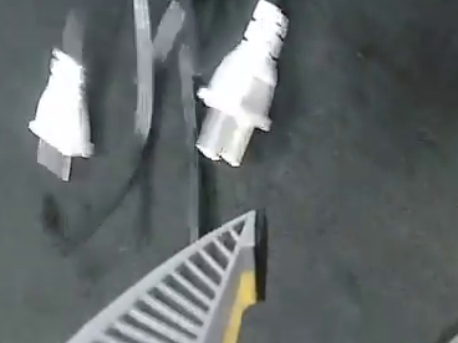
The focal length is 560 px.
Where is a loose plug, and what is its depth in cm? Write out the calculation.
Pixel: (239, 98)
Endpoints: (225, 162), (249, 21)
Apparent size = sqrt((249 - 225)^2 + (162 - 21)^2) = 143 px
True size ≈ 5.9 cm
Distance from the camera = focal length * true size / apparent size = 560 * 5.9 / 143 = 23.1 cm
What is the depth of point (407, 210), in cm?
19.0
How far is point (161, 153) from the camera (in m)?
0.27
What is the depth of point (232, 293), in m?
0.11
